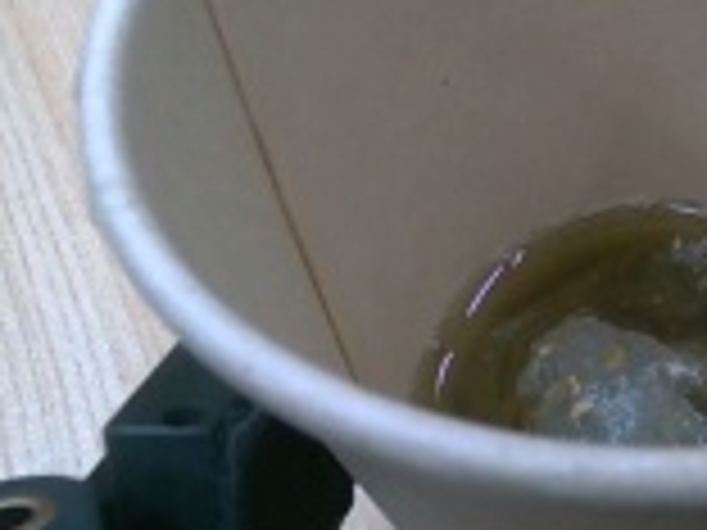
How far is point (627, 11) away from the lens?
93 millimetres

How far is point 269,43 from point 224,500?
35mm

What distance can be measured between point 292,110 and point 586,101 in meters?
0.033

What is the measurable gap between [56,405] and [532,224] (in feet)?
0.256

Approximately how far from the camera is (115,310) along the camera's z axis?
0.534 feet

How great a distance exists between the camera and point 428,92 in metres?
0.094

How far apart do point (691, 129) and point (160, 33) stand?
0.190 ft

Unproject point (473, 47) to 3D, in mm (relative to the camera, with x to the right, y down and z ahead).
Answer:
(11, -21, 94)

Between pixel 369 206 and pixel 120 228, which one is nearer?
pixel 120 228

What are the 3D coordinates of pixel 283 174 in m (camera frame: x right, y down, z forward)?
(-0.005, -0.008, 0.086)

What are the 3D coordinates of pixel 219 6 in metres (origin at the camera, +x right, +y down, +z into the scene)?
(-0.010, -0.019, 0.077)

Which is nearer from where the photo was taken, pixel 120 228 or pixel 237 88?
pixel 120 228

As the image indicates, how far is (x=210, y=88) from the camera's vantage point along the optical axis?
76 millimetres

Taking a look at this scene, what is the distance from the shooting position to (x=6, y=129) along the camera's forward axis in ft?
0.652

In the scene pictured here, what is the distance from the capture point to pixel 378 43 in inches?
3.51

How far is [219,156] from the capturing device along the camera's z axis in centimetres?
7.6

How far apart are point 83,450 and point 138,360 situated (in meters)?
0.015

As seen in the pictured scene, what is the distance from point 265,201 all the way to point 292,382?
0.037 meters

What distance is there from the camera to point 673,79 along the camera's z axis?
97 mm

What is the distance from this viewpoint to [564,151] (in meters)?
0.105
